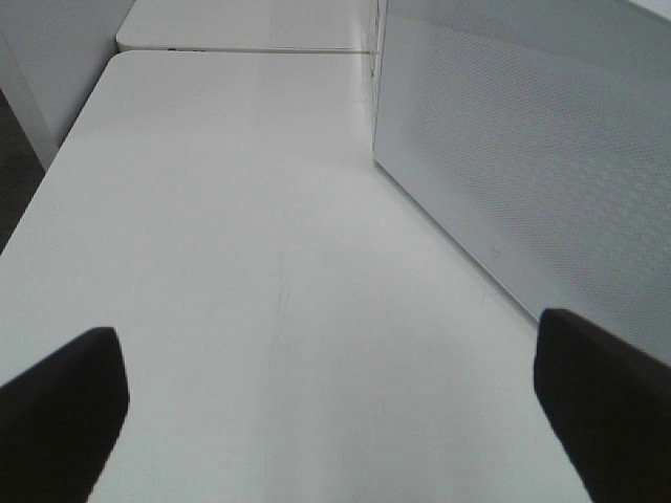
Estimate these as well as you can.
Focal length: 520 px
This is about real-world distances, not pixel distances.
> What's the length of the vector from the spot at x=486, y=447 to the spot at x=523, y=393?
Around 5.3 centimetres.
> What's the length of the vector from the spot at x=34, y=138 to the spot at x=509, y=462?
Around 59.5 centimetres.
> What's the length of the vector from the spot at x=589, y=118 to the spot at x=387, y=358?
Around 22.1 centimetres.
